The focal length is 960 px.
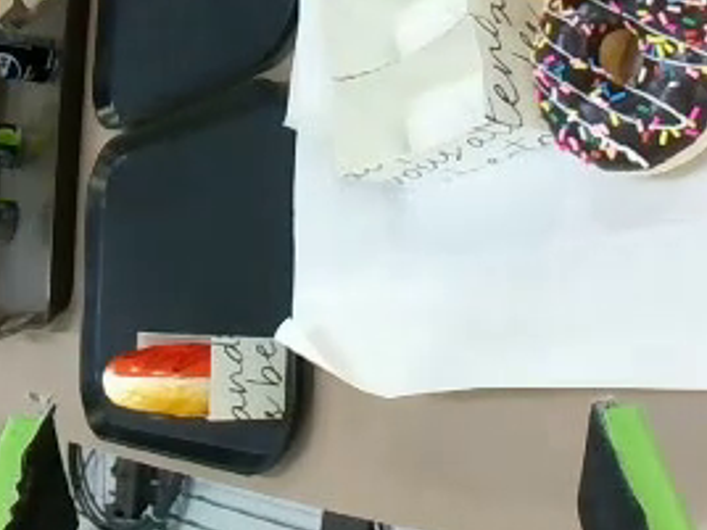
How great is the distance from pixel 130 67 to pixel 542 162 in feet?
1.488

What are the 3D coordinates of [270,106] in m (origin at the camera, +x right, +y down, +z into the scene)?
(-0.053, -0.101, 0.608)

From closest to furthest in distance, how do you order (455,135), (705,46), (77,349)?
(705,46) < (455,135) < (77,349)

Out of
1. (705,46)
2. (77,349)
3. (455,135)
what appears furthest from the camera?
(77,349)

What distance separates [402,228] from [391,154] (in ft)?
0.154

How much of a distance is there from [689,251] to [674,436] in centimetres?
7.8

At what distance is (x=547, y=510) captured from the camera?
1.390 ft

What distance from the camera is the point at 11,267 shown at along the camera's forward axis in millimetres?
935

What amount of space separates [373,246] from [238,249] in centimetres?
15.2

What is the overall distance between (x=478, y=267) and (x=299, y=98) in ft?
0.524

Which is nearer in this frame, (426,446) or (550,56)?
(550,56)

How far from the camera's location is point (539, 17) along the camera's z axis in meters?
0.423

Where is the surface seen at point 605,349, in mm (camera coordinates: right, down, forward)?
(106, 37, 396)

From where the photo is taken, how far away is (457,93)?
426 mm

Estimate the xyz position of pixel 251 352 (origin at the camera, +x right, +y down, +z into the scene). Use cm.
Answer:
(-6.0, 5.3, 57.3)

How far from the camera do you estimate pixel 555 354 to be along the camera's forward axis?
0.417m

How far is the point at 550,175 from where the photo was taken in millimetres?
424

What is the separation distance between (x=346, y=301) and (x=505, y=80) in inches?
6.20

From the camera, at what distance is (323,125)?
52.8 centimetres

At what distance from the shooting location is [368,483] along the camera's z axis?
1.729ft

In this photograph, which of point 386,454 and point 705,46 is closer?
point 705,46

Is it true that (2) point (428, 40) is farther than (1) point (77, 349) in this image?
No

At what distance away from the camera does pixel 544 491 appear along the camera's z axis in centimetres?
42.7
